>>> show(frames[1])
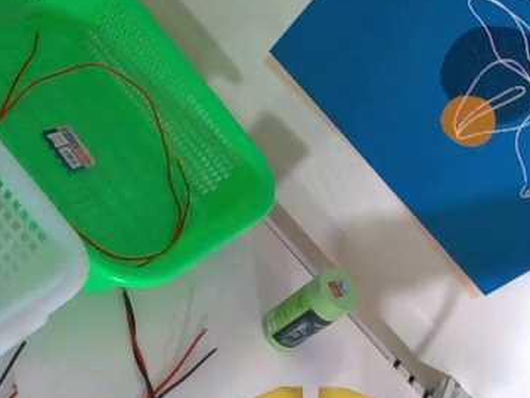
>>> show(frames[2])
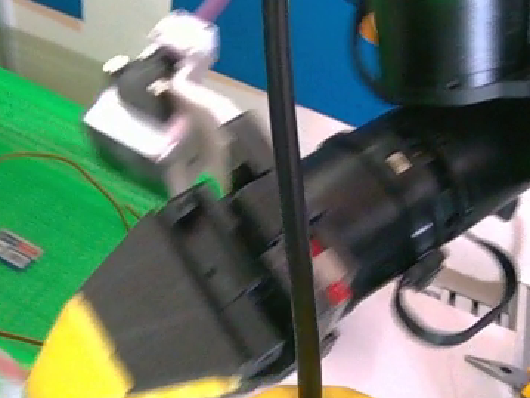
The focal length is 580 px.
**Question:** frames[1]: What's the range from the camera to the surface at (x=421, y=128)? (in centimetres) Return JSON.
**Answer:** {"value_cm": 68.2}

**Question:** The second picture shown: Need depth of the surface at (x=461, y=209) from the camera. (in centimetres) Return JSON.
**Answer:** {"value_cm": 20.0}

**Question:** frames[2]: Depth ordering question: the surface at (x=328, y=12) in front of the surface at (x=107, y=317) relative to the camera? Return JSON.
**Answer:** {"value": false}

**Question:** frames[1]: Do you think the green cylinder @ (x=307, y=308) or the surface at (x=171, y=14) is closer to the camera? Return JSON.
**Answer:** {"value": "green cylinder @ (x=307, y=308)"}

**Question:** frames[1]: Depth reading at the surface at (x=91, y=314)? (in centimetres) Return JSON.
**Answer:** {"value_cm": 54.1}

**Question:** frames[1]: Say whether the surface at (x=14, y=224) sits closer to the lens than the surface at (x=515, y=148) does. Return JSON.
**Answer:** {"value": true}

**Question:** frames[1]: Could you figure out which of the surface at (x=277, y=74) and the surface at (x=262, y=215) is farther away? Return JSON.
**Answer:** {"value": "surface at (x=277, y=74)"}

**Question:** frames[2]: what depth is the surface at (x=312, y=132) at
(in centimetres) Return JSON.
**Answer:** {"value_cm": 67.8}

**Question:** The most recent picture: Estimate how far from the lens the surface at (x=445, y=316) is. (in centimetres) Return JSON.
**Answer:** {"value_cm": 65.0}

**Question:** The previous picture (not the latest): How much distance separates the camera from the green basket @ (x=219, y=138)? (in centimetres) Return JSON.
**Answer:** {"value_cm": 66.6}

